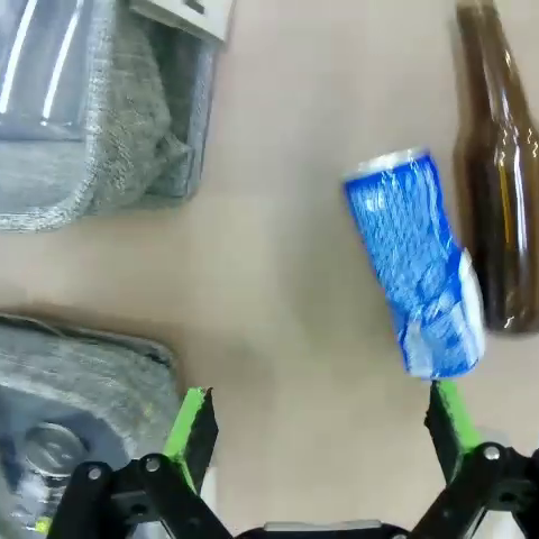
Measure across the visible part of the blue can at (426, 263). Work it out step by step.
Physical size ≈ 5.1 cm
Endpoints: (377, 281), (464, 250)
Size in pixels = √((464 - 377)² + (281 - 250)²) = 92 px
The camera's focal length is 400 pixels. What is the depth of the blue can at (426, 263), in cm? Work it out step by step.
Distance = focal length × physical size / size in pixels = 400 × 5.1 / 92 = 22.2 cm
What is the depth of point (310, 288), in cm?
25.2
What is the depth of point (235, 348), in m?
0.26
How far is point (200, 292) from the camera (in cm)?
24.9
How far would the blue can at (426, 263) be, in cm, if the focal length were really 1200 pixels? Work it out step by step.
Distance = focal length × physical size / size in pixels = 1200 × 5.1 / 92 = 66.5 cm
